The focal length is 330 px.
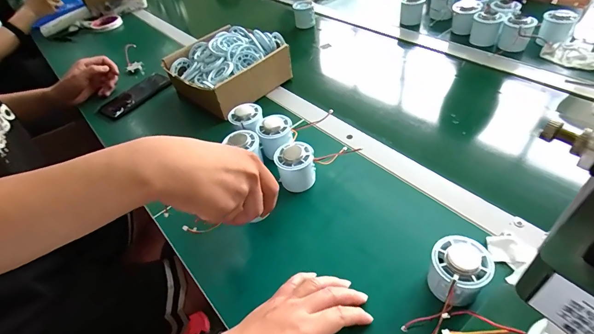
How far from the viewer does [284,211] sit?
474mm

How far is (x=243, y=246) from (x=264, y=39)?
43.8 cm

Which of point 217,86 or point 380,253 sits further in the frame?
point 217,86

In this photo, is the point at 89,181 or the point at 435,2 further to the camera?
the point at 435,2

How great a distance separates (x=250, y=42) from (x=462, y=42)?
482 millimetres

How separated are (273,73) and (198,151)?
15.58 inches

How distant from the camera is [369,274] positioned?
1.243 ft

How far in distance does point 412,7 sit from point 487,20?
0.642 ft

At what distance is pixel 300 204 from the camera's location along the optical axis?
0.47m

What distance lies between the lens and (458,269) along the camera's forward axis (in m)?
0.32

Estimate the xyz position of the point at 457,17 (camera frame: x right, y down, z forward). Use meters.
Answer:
(0.355, -0.332, 0.736)

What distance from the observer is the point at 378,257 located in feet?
1.28

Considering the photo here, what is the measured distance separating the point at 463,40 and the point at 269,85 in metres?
0.46

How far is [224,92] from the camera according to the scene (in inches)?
23.12

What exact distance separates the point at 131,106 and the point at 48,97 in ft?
0.68

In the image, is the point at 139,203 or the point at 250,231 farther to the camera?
the point at 250,231

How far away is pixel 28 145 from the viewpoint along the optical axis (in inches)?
24.59

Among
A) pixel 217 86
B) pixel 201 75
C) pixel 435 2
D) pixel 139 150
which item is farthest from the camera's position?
pixel 435 2

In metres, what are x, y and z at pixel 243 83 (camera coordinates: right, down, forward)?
(-0.099, -0.154, 0.615)

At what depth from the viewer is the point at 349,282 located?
372mm

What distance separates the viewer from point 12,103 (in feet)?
2.38

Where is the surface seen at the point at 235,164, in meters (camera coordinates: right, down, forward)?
(-0.059, -0.002, 0.324)

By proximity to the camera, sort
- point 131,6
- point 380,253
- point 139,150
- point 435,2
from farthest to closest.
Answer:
point 131,6, point 435,2, point 380,253, point 139,150
